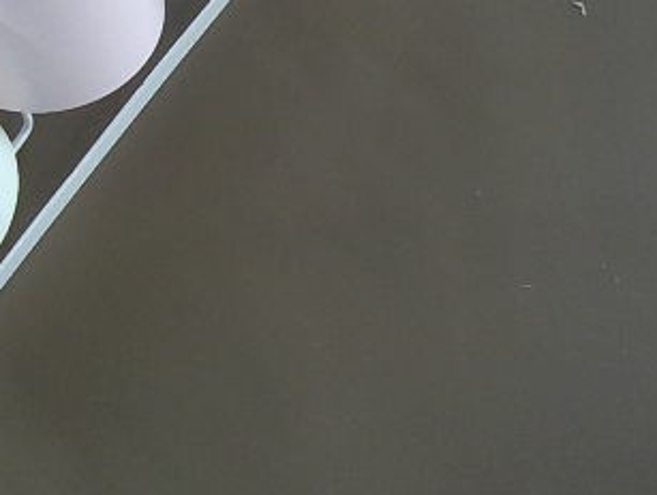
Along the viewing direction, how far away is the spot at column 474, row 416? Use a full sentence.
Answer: The range from the camera to the spot at column 474, row 416 is 15.1 inches.
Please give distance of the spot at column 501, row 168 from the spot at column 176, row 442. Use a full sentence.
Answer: Measured in 3D, the distance from the spot at column 501, row 168 to the spot at column 176, row 442 is 6.6 inches.
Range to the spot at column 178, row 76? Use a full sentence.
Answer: The spot at column 178, row 76 is at a depth of 16.1 inches.
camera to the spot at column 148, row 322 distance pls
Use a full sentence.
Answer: The distance from the camera to the spot at column 148, row 322 is 15.2 inches.
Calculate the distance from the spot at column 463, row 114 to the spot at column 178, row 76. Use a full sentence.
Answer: A string stretched from the spot at column 463, row 114 to the spot at column 178, row 76 would measure 4.7 inches.
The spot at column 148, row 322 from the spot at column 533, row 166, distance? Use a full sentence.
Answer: From the spot at column 148, row 322 to the spot at column 533, row 166 it is 6.6 inches.
